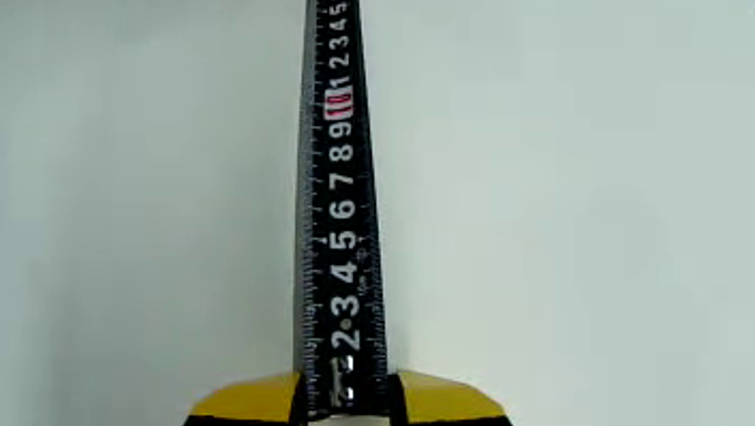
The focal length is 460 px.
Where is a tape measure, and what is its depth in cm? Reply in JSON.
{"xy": [343, 341], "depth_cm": 11.4}
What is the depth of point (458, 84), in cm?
17.8
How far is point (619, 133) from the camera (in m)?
0.167
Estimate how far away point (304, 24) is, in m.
0.193
